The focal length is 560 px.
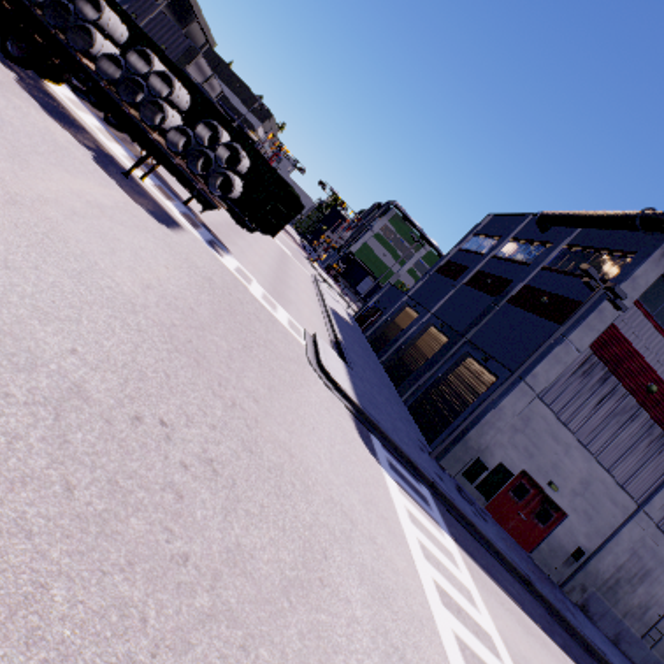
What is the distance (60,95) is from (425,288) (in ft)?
104

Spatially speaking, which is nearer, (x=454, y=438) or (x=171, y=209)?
(x=171, y=209)

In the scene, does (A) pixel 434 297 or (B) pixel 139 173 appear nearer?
(B) pixel 139 173

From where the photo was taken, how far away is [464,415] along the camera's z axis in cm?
2557

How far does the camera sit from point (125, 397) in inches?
277

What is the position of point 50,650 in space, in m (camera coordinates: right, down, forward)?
(-1.74, 1.93, 3.94)

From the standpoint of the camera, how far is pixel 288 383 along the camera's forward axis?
14.3 metres

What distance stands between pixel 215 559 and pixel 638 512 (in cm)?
2455

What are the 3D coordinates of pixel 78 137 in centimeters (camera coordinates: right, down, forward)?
(-715, -555, 1555)

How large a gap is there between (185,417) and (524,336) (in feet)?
71.2

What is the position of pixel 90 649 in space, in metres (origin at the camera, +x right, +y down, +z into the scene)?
(-1.59, 2.05, 4.20)

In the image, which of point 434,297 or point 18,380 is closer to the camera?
point 18,380

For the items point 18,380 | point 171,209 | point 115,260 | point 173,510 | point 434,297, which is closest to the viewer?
point 18,380

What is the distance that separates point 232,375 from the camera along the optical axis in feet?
36.5

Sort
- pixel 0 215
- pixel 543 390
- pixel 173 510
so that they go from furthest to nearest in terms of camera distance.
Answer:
pixel 543 390, pixel 0 215, pixel 173 510

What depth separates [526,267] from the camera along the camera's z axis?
32.5 m

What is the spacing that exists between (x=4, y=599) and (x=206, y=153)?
15655 millimetres

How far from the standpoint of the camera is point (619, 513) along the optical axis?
2543cm

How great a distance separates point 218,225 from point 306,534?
65.8 ft

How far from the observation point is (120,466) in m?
5.96

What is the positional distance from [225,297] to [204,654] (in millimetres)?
11415

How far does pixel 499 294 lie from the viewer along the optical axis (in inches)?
1282

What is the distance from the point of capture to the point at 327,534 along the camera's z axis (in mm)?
9130
